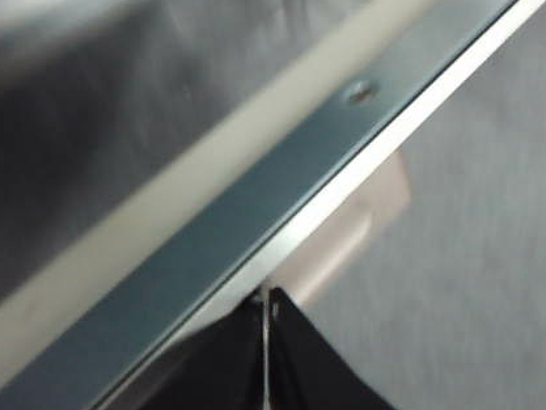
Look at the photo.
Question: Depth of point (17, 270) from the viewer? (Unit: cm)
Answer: Somewhere near 13.9 cm.

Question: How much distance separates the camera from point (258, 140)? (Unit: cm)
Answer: It's roughly 13.5 cm from the lens.

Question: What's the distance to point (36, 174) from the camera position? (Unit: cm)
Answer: That's 17.6 cm.

